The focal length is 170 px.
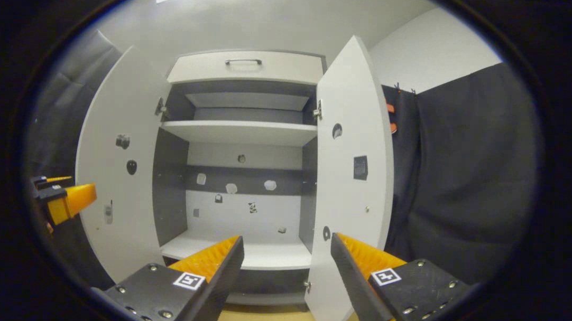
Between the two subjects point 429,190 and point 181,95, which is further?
point 429,190

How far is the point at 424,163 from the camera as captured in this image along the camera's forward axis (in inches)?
28.21

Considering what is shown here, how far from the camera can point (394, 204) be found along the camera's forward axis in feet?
2.382

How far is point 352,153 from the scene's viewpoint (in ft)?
0.882

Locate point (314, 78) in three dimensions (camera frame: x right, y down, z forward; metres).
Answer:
(0.087, -0.284, 0.454)

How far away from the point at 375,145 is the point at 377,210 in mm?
98

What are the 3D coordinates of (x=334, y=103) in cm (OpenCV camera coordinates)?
(10.7, -14.4, 34.6)

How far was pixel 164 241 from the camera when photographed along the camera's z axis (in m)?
0.395

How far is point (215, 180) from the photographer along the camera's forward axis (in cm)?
65.1

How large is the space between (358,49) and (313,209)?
19.28 inches

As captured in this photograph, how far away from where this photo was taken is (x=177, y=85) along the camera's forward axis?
40.9 centimetres

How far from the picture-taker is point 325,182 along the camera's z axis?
14.80 inches

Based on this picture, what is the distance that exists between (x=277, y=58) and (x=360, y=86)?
351mm

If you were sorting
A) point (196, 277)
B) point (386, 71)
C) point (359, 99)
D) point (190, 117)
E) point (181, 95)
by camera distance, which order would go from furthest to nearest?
point (386, 71)
point (190, 117)
point (181, 95)
point (359, 99)
point (196, 277)

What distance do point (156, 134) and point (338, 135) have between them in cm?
47.9

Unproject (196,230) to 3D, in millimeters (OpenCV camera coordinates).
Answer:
(-385, 341, 597)

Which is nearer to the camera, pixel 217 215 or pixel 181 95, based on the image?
pixel 181 95

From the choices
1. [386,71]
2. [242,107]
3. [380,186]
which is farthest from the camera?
[386,71]

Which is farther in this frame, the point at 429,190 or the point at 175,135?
the point at 429,190

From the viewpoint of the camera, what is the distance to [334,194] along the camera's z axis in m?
0.324

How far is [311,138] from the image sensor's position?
553mm

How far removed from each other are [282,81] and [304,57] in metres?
0.153

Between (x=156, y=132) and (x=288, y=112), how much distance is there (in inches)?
20.91
